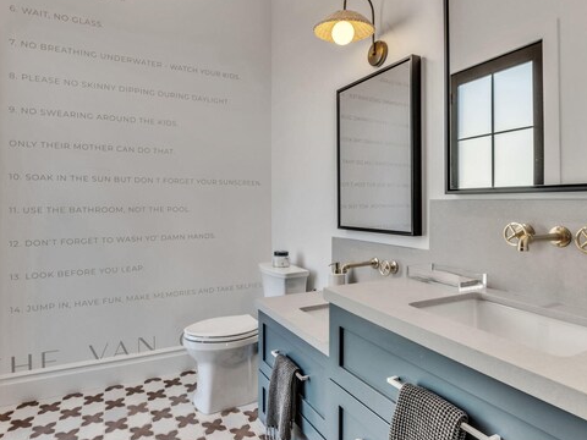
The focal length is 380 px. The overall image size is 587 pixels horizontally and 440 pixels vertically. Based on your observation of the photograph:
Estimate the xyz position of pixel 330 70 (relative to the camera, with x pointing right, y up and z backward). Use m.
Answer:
(0.22, 0.88, -2.17)

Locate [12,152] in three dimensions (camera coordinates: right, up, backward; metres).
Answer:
(-1.66, 0.40, -2.20)

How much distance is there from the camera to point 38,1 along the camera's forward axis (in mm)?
2212

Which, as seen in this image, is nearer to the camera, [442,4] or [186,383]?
[442,4]

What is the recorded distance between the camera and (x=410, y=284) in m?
1.40

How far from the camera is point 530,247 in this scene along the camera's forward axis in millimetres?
1203

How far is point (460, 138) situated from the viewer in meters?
1.45

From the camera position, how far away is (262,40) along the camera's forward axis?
2.84 meters

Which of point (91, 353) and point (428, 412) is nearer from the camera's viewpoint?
point (428, 412)

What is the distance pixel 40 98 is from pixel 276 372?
6.92 feet

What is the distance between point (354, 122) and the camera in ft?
6.52

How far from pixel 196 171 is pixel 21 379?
165 centimetres

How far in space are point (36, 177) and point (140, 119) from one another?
0.72 metres

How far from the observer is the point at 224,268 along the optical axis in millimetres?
2796

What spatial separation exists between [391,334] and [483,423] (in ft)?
0.93

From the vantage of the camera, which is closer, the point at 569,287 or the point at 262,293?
the point at 569,287

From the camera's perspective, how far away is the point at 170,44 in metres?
2.56

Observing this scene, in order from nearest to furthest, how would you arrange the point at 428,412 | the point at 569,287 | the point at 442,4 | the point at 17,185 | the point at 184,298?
the point at 428,412 → the point at 569,287 → the point at 442,4 → the point at 17,185 → the point at 184,298

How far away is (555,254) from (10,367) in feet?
9.24

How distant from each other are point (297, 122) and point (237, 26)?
36.5 inches

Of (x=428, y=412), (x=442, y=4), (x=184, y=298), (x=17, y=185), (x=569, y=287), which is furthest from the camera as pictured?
(x=184, y=298)

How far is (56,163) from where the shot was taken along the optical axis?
2.31m

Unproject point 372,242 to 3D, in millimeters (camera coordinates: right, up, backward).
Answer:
(399, -112, -1913)
